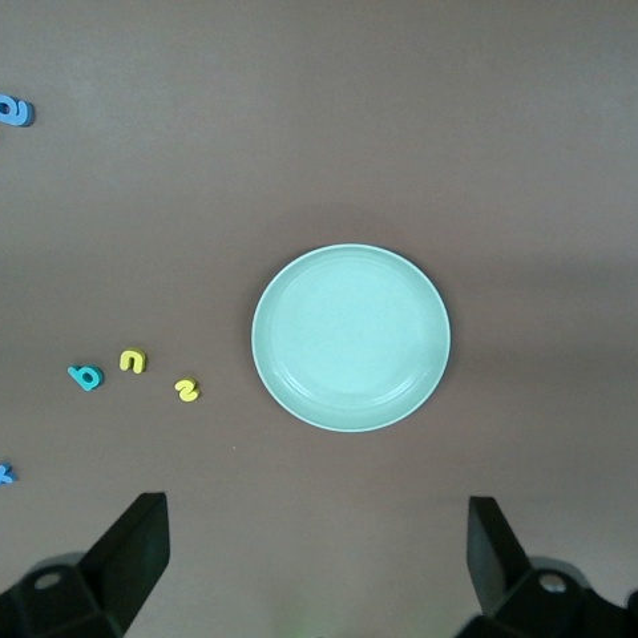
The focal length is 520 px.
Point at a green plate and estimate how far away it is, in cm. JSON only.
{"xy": [350, 336], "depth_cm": 53.6}
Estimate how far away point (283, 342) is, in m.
0.537
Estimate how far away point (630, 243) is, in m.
0.507
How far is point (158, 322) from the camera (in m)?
0.536
